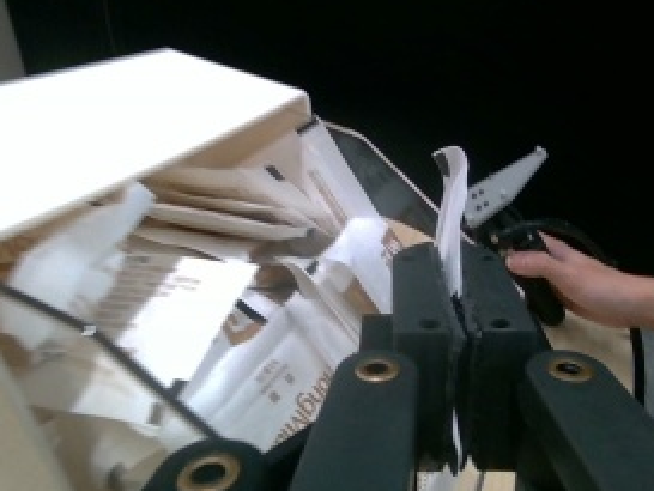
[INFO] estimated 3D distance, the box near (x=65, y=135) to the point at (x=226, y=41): 101.6 centimetres
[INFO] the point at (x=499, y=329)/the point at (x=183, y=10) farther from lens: The point at (x=183, y=10)
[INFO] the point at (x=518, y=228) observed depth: 42.3 centimetres
